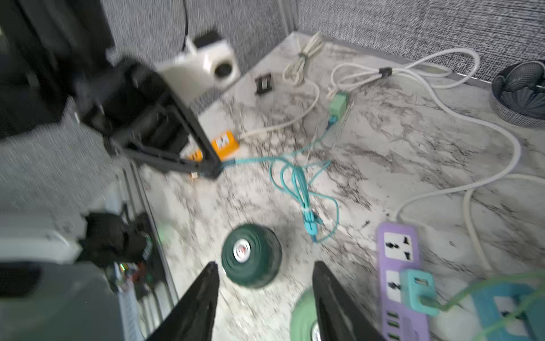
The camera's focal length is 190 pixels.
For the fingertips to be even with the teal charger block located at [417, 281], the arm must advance 8 cm.
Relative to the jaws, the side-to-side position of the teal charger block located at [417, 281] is 18 cm right.
